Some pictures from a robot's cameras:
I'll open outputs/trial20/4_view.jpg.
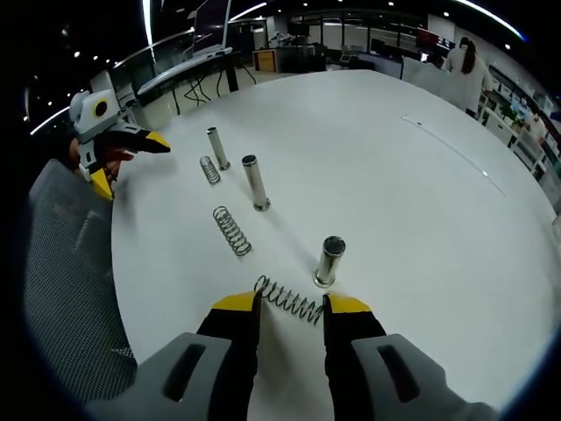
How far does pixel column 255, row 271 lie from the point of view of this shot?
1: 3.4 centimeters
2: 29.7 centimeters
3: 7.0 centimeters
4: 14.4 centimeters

4

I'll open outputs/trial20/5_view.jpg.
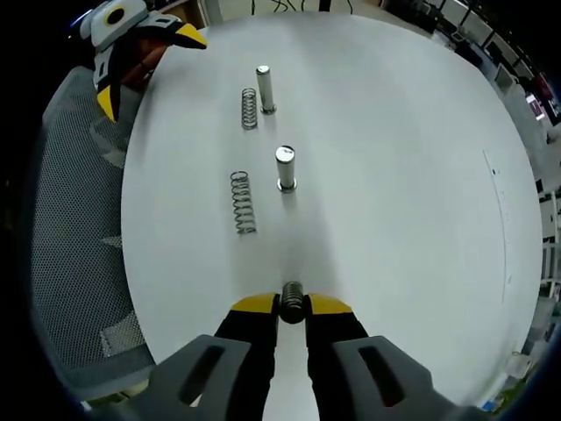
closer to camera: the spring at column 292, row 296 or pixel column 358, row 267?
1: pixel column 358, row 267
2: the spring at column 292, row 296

2

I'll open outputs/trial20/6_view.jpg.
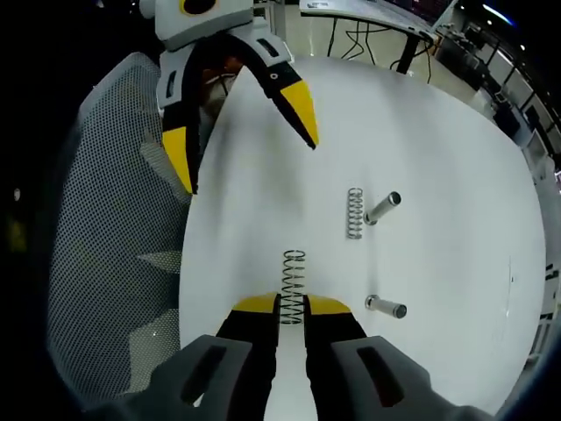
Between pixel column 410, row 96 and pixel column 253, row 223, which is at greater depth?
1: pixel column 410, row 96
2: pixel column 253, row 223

1

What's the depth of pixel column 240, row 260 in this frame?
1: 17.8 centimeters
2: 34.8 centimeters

1

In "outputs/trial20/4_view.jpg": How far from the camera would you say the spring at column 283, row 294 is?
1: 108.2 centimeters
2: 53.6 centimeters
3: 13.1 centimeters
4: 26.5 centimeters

3

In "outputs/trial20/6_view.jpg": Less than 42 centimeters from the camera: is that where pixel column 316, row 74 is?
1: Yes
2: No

1

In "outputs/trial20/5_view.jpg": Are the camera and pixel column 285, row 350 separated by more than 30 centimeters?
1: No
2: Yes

1

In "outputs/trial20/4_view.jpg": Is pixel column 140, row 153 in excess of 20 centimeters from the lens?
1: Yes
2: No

1

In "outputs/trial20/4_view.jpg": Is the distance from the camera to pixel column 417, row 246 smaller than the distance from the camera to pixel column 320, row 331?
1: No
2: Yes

1

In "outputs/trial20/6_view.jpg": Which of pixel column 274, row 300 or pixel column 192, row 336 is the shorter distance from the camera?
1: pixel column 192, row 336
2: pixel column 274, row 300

2

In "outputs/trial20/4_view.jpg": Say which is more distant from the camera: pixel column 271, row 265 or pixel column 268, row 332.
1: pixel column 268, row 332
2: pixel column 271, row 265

2

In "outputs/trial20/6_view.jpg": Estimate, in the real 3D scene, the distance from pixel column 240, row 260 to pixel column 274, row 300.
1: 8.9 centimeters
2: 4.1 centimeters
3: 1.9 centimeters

1

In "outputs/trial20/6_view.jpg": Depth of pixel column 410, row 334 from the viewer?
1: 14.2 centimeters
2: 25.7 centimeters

1

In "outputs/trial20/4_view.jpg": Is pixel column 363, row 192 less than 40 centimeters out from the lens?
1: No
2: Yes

2

